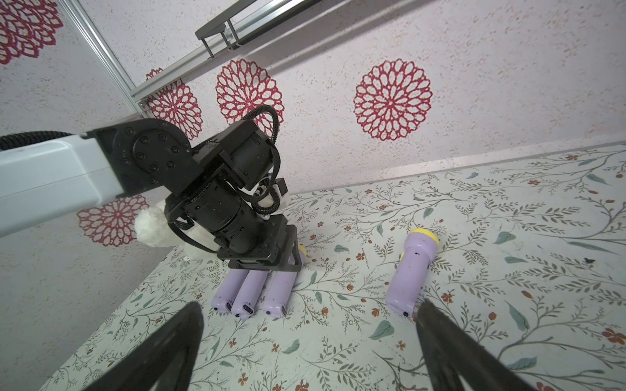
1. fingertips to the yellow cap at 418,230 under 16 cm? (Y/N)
N
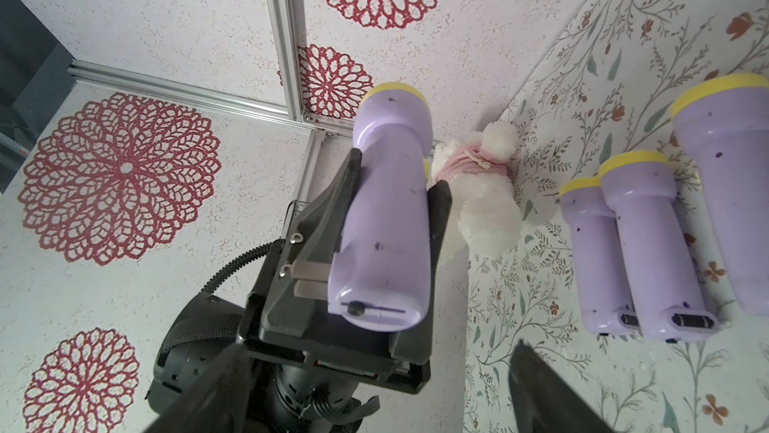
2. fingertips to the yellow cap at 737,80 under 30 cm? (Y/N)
Y
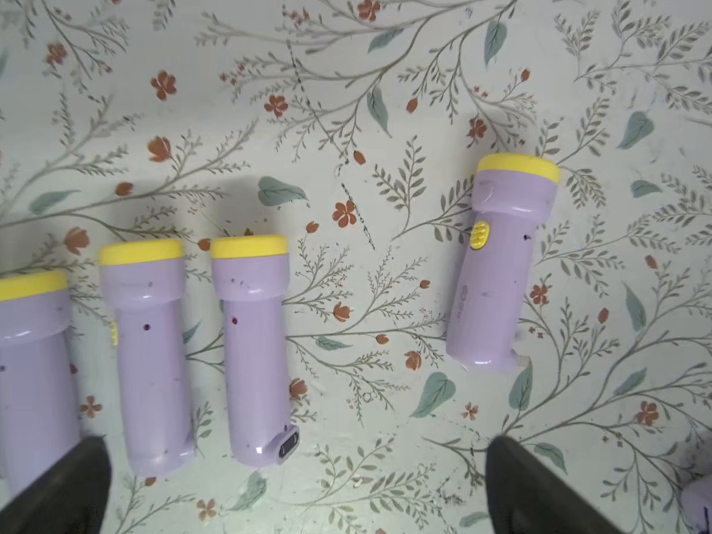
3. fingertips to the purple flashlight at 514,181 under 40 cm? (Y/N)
Y
